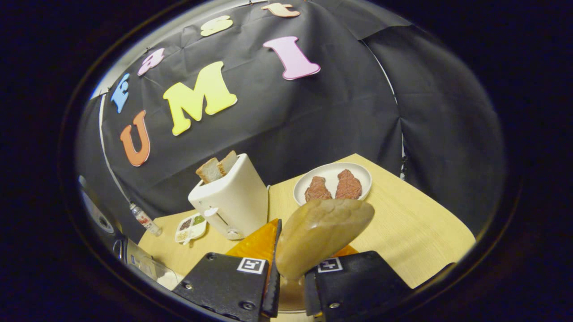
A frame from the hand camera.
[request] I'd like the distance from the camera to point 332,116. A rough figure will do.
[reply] 0.55 metres.
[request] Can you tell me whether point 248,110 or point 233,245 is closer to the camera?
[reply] Point 233,245.
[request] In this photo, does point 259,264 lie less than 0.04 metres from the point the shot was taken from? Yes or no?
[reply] No.
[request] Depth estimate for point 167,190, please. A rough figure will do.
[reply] 0.55 metres.
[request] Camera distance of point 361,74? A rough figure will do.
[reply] 0.49 metres.
